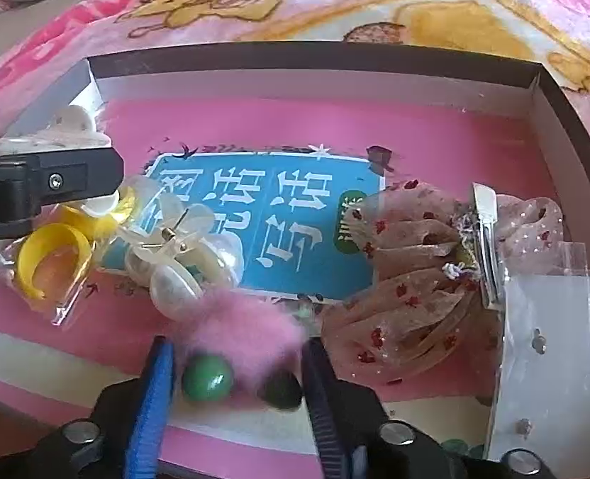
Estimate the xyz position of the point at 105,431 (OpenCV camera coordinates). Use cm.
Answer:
(-3.6, 3.8, 7.3)

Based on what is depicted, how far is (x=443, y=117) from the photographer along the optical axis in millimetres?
239

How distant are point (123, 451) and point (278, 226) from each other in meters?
0.130

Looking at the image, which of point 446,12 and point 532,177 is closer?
point 532,177

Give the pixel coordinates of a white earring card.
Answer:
(552, 373)

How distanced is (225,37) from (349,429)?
0.343 m

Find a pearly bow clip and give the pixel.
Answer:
(176, 259)

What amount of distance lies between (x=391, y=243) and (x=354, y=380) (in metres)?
0.048

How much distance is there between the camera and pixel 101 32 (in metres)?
0.397

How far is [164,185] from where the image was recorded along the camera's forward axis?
0.693 ft

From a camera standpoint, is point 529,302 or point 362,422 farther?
point 529,302

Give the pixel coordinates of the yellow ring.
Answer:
[50,259]

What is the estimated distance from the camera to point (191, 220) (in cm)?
15.6

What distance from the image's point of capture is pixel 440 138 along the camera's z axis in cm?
22.7

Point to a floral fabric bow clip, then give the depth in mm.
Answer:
(418, 274), 137 mm

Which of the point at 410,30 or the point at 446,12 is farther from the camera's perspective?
the point at 446,12

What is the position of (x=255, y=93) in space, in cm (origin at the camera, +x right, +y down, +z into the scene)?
(-2.3, -9.2, 26.3)

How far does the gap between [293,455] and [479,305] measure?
0.246ft

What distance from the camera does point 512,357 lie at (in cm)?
11.7

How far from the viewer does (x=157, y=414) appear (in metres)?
0.087

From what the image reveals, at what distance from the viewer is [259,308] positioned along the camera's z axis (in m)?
0.125
